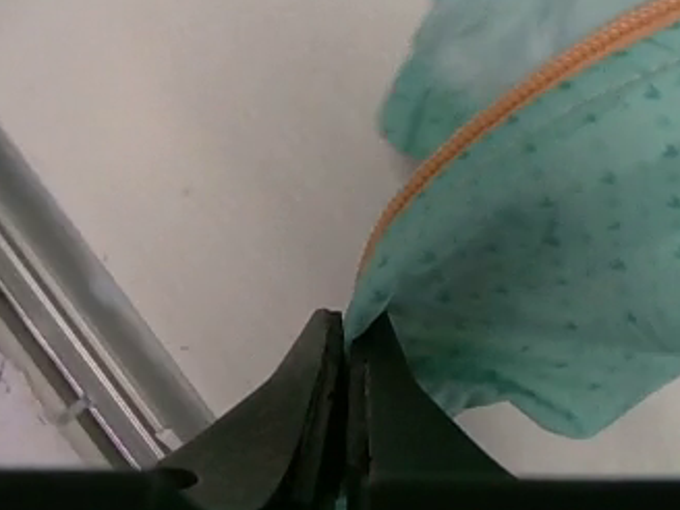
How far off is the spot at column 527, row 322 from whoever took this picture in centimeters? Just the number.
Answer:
18.6
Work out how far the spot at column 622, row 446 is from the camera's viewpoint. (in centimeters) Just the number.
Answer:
21.1
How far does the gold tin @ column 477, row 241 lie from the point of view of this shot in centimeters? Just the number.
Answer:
Not in this picture.
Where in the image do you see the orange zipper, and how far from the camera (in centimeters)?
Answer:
column 658, row 9, 17.5 centimetres
